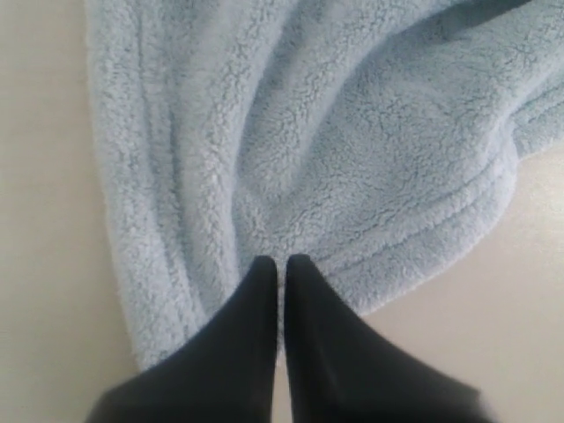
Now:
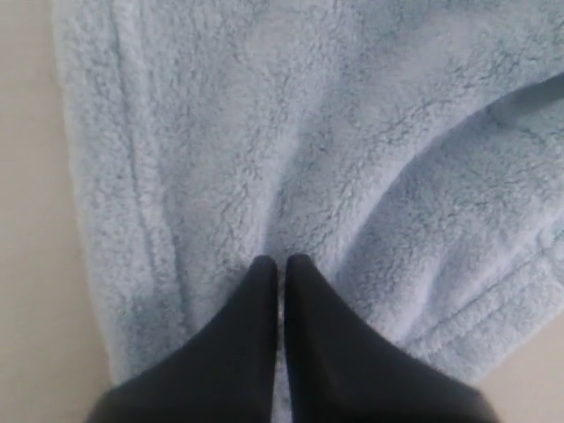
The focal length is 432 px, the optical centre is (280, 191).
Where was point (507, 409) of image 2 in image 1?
[531, 251]
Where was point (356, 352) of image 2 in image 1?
on the gripper
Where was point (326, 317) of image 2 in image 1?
on the gripper
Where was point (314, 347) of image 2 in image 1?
on the gripper
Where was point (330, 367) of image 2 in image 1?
on the gripper
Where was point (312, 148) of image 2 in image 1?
out of view
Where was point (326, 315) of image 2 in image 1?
on the gripper
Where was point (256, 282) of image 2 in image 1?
on the gripper
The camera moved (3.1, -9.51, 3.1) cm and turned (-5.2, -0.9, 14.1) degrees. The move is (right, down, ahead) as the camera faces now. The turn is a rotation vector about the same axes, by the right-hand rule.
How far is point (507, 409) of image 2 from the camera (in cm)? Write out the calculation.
Same point in image 1: (531, 251)
Lens distortion: small
Corrected for the turn = (531, 251) rotated by (5.2, 0.9, -14.1) degrees = (542, 148)
Disparity in y = 148 − 409 = -261 px
Pixels from centre = 148 − 191 = -43 px
Depth = (focal length × move down − pixels from centre × move ahead) ÷ disparity = (432 × (-9.51) − (-43) × 3.1) ÷ (-261) = (-4108.32 − (-133.3)) ÷ (-261) = -3975.02 ÷ (-261) = 15.2 cm
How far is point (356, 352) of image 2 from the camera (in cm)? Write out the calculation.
Same point in image 1: it moves with the camera, so can't triangulate
Depth ≈ 6.9 cm
